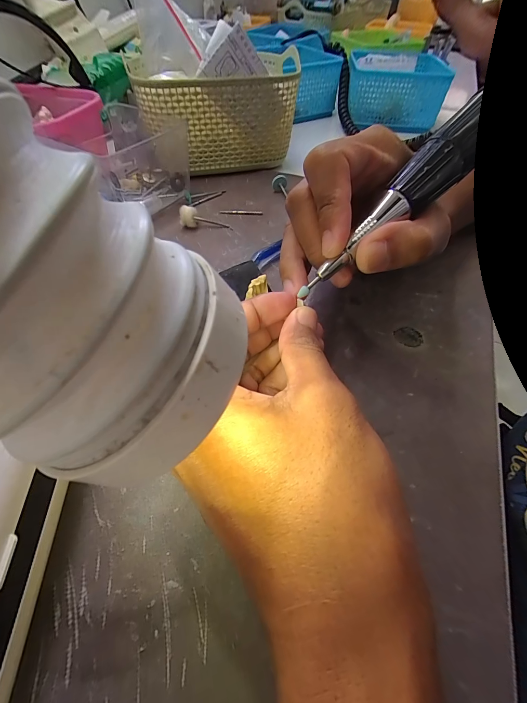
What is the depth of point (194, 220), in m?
0.262
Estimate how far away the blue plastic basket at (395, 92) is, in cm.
42.8
